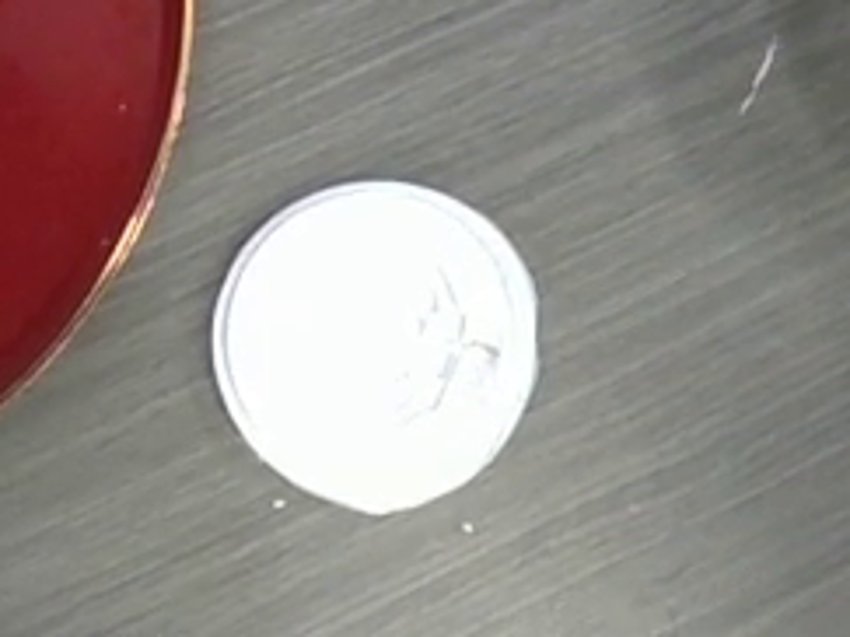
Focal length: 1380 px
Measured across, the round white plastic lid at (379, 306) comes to 3.5 in.
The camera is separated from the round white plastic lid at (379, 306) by 14.7 in.
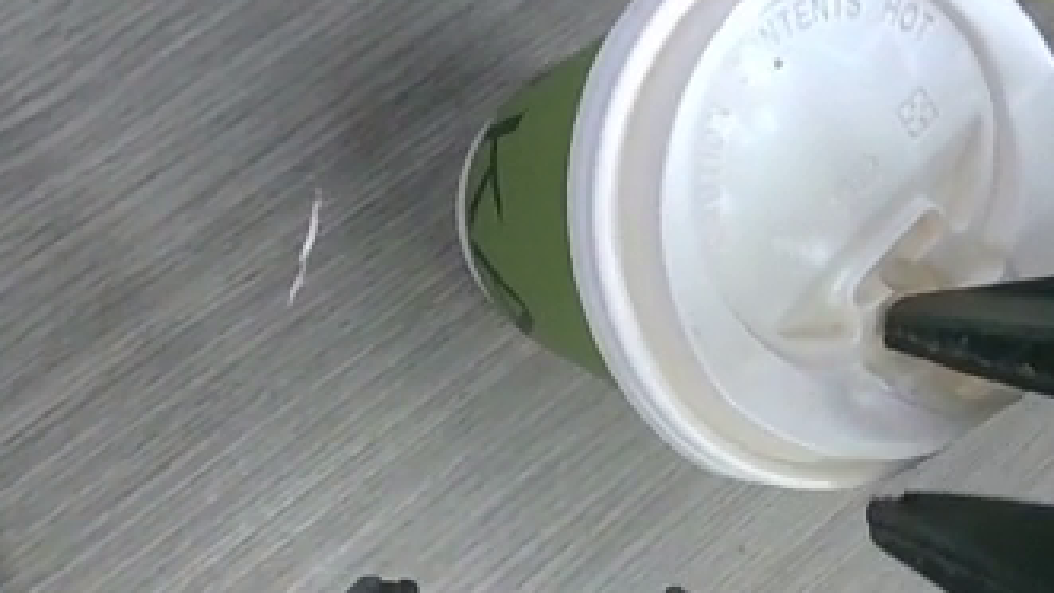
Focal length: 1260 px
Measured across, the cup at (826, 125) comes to 3.4 in.
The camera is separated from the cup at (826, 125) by 7.2 in.
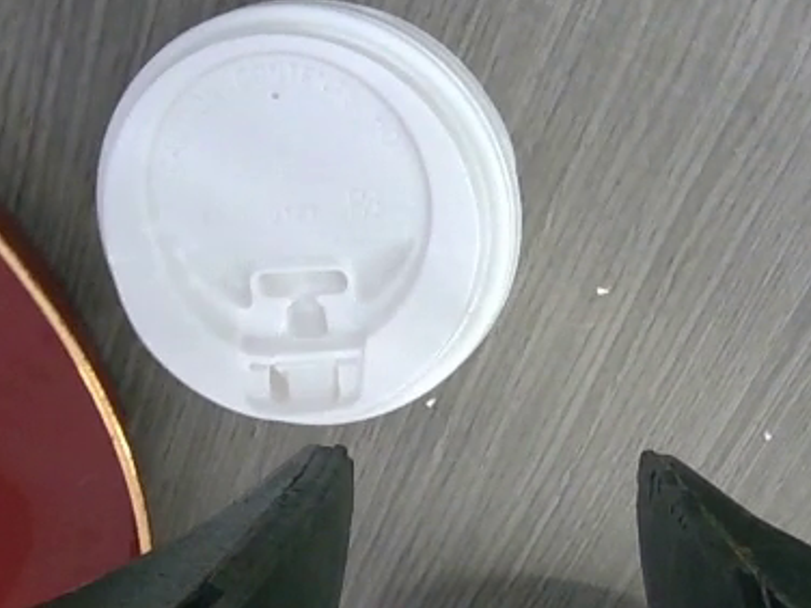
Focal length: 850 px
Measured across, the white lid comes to 3.2 in.
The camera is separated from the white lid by 6.4 in.
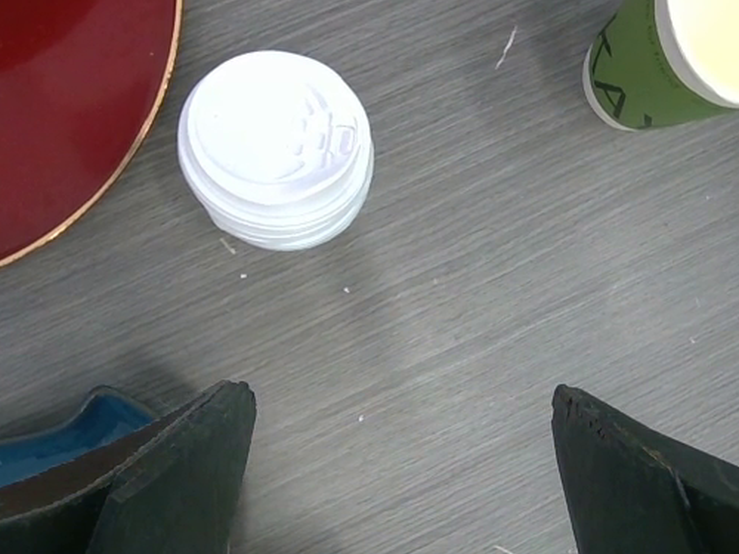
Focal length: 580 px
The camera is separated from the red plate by 11.3 in.
